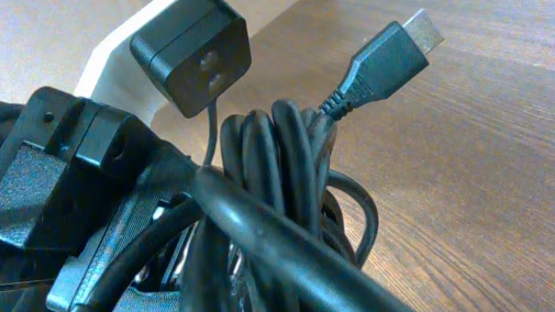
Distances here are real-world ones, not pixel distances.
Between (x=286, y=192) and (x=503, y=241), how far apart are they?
287 mm

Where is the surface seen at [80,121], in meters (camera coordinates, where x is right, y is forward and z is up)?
(-0.063, 0.116, 0.011)

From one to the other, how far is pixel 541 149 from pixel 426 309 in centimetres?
19.0

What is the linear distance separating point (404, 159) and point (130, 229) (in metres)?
0.349

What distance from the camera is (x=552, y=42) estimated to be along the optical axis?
414 mm

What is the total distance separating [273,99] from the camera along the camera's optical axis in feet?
2.166

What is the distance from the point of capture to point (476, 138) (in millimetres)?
378

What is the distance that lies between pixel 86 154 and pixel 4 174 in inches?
0.88

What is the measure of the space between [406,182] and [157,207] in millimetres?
319

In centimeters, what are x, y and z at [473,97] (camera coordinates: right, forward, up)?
(23.5, 42.0, 7.1)

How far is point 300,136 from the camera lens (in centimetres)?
10.0

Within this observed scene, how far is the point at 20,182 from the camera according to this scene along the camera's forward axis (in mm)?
103

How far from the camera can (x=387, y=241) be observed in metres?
0.353

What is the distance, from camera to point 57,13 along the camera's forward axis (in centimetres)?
74.5

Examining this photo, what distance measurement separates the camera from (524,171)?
1.073 ft

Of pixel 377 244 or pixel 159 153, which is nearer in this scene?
pixel 159 153

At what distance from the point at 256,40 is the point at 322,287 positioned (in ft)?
2.957

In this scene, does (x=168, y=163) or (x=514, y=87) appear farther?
(x=514, y=87)

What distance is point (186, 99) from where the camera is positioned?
0.161 m

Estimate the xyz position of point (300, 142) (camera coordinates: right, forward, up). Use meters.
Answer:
(0.006, 0.099, 0.004)

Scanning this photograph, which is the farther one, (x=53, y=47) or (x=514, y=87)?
(x=53, y=47)

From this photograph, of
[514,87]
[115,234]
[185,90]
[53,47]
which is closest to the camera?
[115,234]

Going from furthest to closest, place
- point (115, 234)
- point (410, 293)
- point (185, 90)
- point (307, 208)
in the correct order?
point (410, 293)
point (185, 90)
point (115, 234)
point (307, 208)
